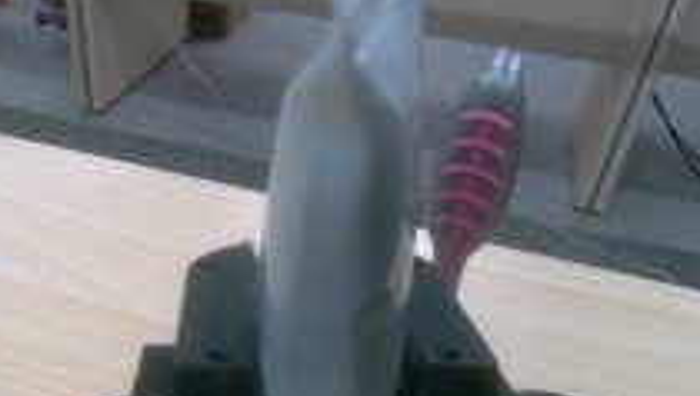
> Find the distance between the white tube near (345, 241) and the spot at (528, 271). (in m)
0.33
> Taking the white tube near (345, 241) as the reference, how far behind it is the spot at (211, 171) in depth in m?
1.53
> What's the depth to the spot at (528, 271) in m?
0.38
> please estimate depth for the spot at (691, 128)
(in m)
1.97
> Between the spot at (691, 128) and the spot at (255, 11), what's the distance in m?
1.31
